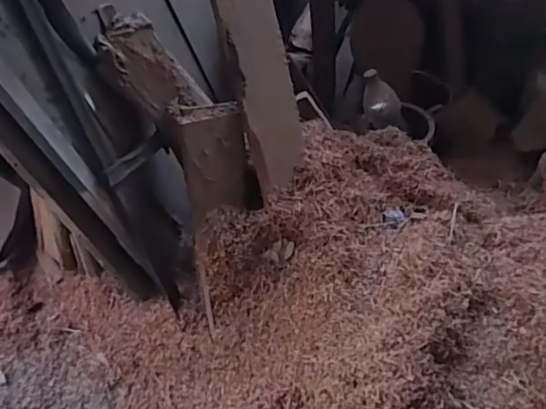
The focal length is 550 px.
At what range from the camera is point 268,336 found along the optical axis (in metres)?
1.023

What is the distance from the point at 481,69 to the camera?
5.051 feet

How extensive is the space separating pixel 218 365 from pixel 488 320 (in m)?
0.506

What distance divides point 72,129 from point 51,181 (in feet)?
0.327

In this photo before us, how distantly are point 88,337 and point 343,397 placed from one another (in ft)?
2.187

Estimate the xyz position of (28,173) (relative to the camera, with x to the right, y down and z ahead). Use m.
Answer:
(-0.391, -0.052, 0.903)

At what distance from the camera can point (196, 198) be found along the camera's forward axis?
1.020 meters

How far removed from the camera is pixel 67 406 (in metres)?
1.218

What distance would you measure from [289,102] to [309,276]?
1.150ft

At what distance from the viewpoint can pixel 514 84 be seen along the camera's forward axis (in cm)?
151.5

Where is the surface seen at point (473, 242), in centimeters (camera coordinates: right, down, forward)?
(38.1, 7.0, 102.9)

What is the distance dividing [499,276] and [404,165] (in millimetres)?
336

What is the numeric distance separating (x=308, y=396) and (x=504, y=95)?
1076mm

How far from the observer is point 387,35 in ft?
4.832

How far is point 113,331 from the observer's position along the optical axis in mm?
1243

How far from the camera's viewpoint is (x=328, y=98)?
1651 mm

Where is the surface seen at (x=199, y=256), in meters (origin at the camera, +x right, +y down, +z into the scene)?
(-0.136, 0.095, 1.042)

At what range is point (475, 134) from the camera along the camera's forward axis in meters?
1.526
